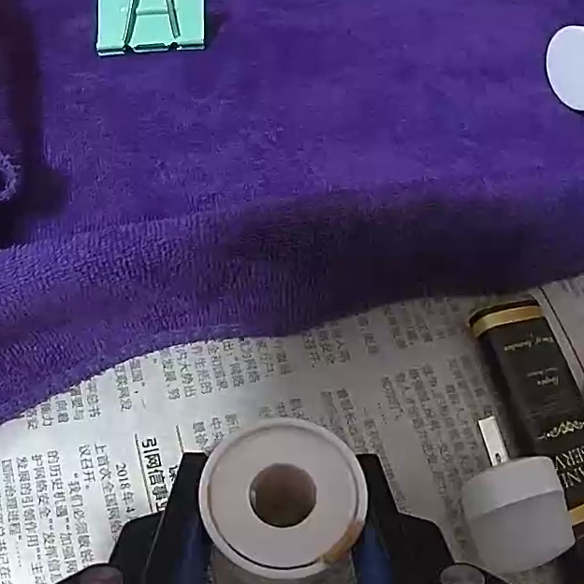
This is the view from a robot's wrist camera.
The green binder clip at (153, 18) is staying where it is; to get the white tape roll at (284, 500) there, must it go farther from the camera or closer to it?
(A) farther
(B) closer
A
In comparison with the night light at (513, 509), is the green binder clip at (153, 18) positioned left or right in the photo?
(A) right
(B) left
B
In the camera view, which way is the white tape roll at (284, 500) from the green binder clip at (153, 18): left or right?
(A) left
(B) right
B
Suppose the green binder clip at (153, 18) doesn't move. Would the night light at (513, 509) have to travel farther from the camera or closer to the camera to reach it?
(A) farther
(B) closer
A
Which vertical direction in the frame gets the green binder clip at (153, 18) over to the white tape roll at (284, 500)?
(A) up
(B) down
B
